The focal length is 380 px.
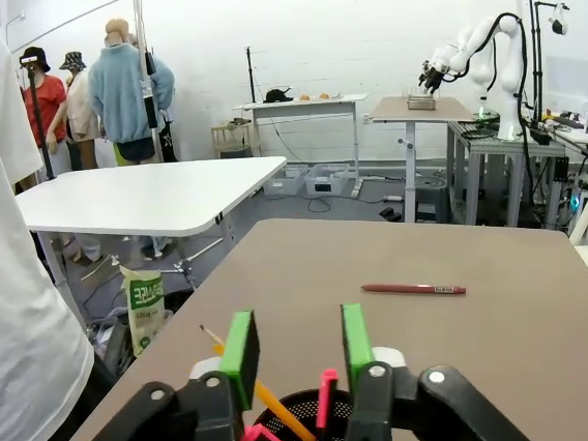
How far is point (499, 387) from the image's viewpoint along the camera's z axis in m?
0.31

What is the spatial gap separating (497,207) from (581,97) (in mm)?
957

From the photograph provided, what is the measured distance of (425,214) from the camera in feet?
8.50

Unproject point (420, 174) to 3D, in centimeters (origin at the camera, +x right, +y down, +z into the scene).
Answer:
(130.5, -47.8, 370.2)

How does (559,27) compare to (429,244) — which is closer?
(429,244)

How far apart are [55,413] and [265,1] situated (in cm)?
419.1

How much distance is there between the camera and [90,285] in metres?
2.37

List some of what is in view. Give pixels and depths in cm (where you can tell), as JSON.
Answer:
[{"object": "pencil", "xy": [274, 403]}, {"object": "pen holder", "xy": [341, 411], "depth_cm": 21.4}, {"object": "pink-ended pen", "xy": [326, 394]}]

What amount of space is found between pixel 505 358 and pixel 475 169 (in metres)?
1.91

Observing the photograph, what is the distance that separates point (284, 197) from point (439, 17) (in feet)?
8.15

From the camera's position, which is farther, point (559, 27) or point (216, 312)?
point (559, 27)

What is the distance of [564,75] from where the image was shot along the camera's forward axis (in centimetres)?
183.7

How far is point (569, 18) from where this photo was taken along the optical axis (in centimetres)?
263.2

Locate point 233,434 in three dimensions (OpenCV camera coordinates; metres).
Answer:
(-0.016, 0.055, 0.085)

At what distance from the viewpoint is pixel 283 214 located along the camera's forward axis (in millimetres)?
3213

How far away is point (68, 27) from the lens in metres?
4.15

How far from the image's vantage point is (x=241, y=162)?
49.34 inches

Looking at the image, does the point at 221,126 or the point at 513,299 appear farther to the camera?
the point at 221,126
